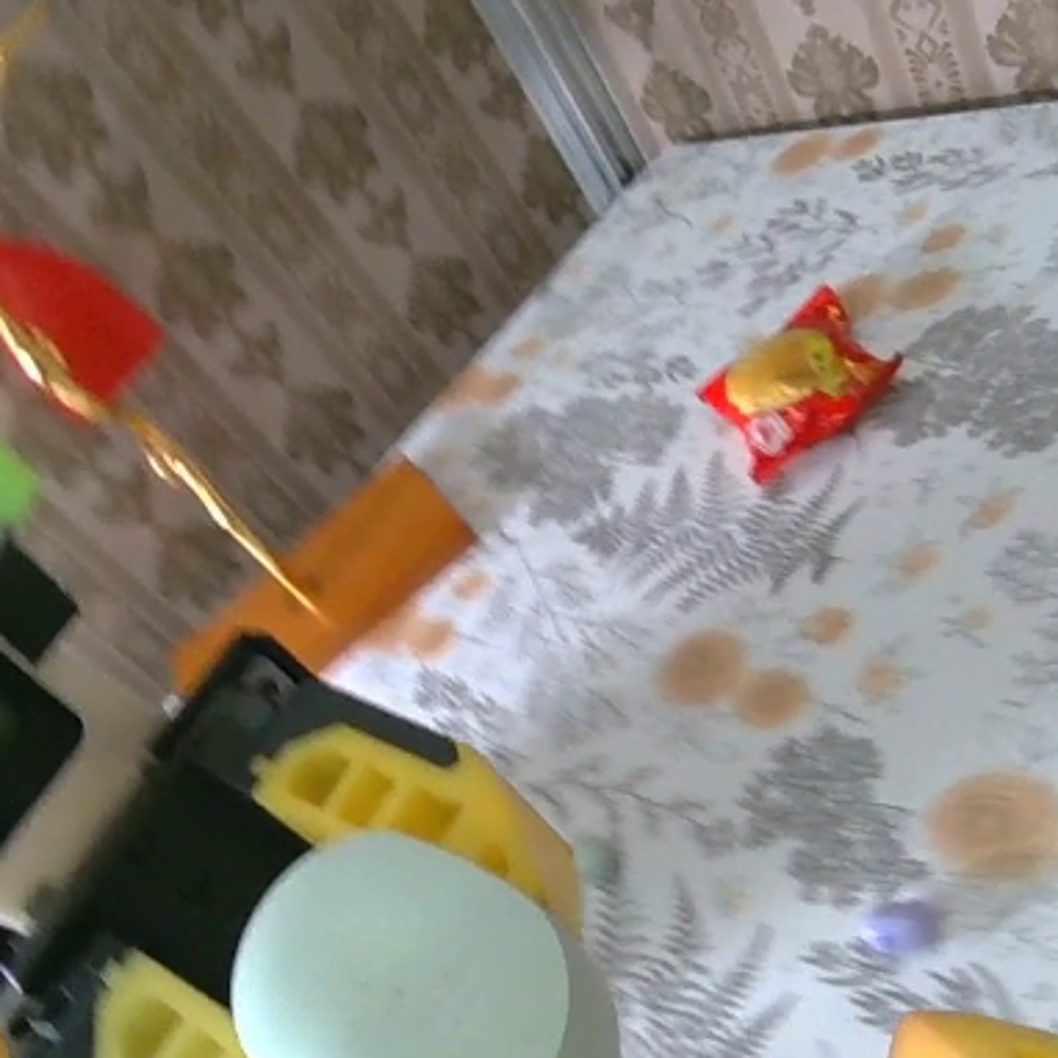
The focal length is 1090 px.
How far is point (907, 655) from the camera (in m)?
0.420
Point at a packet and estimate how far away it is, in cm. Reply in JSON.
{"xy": [804, 361], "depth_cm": 52.5}
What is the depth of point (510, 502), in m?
0.646
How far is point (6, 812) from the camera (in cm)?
17.9
